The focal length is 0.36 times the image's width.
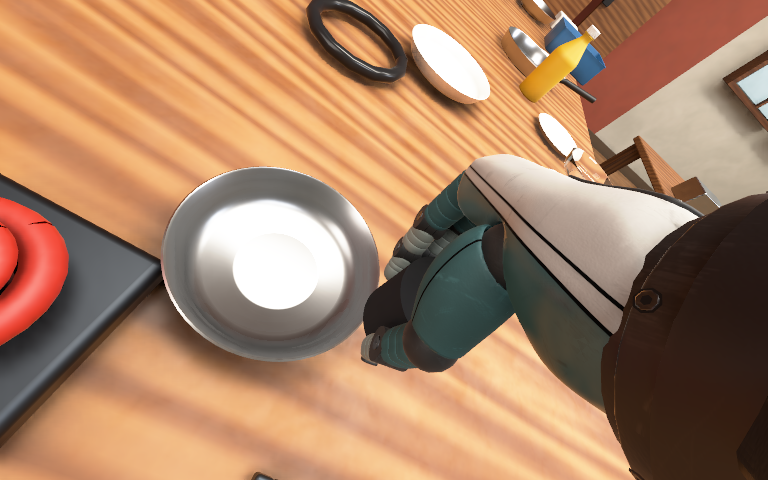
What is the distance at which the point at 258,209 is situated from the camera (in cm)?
29.8

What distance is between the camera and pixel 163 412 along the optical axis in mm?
210

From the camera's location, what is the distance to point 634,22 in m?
3.229

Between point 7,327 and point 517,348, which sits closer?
point 7,327

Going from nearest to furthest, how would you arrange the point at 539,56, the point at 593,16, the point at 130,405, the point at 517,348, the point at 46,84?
the point at 130,405 < the point at 46,84 < the point at 517,348 < the point at 539,56 < the point at 593,16

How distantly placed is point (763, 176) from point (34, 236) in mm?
6752

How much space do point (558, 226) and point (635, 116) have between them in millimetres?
5490

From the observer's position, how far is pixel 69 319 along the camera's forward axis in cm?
18.7

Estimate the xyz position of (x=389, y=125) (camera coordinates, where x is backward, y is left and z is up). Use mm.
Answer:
(-502, -9, 195)

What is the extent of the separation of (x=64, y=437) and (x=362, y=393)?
0.675 ft

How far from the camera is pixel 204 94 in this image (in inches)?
13.54

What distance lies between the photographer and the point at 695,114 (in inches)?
150.25

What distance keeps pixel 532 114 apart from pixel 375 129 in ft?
2.191

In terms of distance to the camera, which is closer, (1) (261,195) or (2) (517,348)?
(1) (261,195)

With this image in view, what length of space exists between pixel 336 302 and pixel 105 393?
175 millimetres

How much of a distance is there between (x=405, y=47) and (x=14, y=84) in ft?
2.063

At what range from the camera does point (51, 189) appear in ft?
0.766

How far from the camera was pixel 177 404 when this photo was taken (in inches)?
8.47

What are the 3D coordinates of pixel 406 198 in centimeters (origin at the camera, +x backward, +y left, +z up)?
(-44.2, -3.4, 6.2)

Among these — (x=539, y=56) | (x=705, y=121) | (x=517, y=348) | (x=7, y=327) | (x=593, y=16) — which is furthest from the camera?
(x=705, y=121)

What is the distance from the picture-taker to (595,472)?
39.0cm

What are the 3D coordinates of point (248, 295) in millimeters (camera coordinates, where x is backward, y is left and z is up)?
(-265, 122, -50)

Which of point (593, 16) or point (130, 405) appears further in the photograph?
point (593, 16)
